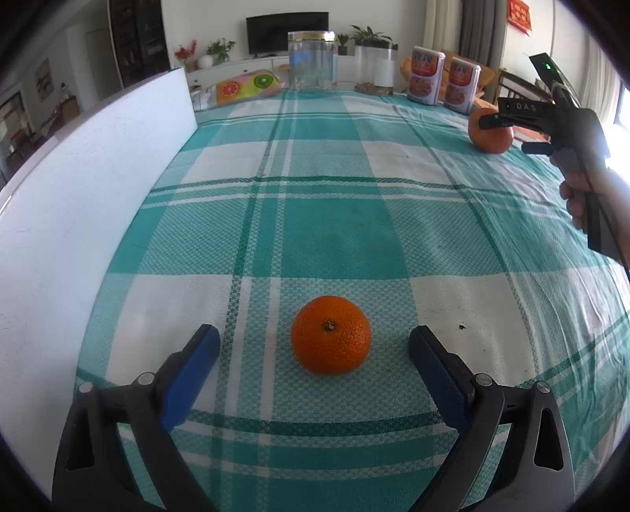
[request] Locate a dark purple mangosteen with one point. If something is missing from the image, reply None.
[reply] None
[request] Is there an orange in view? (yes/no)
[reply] yes
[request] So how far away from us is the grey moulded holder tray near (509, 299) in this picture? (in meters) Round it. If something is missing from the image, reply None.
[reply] None
